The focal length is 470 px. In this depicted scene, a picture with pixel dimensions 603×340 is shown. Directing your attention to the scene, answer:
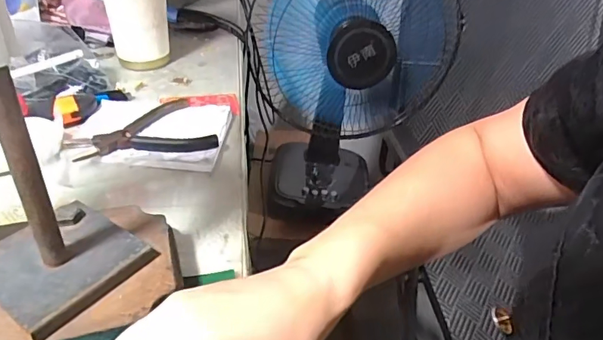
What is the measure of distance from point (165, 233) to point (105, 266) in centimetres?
4.9

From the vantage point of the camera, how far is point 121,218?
1.078 ft

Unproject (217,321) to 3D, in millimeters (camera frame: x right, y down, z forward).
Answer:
(-40, 72, 221)

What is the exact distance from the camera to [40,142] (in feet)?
1.426

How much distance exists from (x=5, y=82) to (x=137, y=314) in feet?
0.458

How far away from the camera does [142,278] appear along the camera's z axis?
0.286 meters

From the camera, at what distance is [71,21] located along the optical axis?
2.164 ft

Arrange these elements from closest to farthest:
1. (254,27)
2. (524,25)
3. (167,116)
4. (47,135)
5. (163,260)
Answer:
(163,260) → (47,135) → (167,116) → (254,27) → (524,25)

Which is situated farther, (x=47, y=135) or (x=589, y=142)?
(x=47, y=135)

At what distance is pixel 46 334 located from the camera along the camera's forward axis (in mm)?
247

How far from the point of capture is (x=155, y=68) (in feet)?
2.002

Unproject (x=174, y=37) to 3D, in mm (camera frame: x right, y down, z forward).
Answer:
(-191, -200, 702)

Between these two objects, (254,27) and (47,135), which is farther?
(254,27)

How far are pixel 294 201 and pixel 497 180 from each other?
1.761ft

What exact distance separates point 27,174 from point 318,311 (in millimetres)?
168

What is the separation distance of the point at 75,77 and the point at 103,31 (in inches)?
6.25

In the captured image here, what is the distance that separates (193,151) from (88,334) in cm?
21.7

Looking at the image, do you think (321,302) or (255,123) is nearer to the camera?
(321,302)

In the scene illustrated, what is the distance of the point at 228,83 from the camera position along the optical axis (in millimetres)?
583

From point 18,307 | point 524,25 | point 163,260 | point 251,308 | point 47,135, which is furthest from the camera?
point 524,25

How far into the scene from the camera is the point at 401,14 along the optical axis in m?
0.807

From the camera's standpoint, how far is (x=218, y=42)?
69.3 centimetres

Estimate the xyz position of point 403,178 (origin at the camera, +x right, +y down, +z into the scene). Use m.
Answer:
(0.076, 0.006, 0.346)
